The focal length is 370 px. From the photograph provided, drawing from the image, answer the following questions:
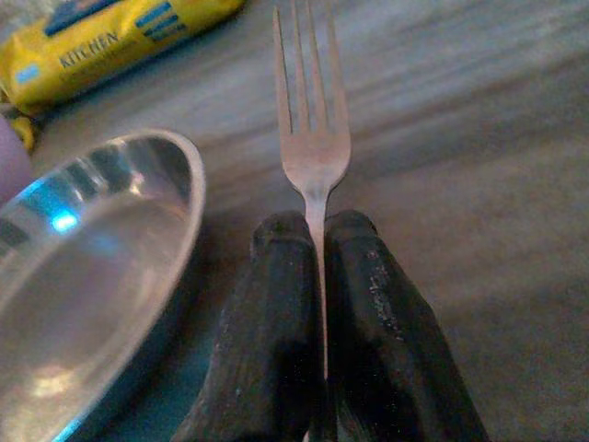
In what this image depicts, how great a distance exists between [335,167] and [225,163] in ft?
0.24

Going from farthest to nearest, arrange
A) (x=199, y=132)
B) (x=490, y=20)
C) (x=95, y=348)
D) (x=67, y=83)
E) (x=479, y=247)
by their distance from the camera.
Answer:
(x=67, y=83) → (x=199, y=132) → (x=490, y=20) → (x=95, y=348) → (x=479, y=247)

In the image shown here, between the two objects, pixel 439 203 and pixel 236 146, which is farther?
pixel 236 146

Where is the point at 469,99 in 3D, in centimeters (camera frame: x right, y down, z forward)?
(6.4, -4.2, 13.6)

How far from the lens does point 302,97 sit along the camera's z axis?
0.421 feet

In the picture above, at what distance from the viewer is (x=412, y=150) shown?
130mm

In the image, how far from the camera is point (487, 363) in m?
0.08

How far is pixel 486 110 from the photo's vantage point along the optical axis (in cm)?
12.9

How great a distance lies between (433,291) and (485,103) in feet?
0.25

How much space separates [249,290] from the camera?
0.212 ft

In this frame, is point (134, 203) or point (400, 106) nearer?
point (400, 106)

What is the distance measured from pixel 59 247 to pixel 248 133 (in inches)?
4.22

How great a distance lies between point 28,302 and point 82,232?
38mm

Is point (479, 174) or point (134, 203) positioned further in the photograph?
point (134, 203)

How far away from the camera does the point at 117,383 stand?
0.299ft

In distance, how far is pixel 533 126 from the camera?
4.56 inches

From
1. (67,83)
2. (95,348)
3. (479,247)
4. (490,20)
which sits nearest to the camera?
(479,247)

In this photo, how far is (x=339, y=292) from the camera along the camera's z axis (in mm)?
70

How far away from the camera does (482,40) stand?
0.15 meters

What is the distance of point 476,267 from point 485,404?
33 millimetres

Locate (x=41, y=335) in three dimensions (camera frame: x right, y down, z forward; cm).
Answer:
(-10.5, 5.0, 15.5)

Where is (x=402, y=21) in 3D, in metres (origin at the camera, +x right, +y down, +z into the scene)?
(0.057, -0.101, 0.195)

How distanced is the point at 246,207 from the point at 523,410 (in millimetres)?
106
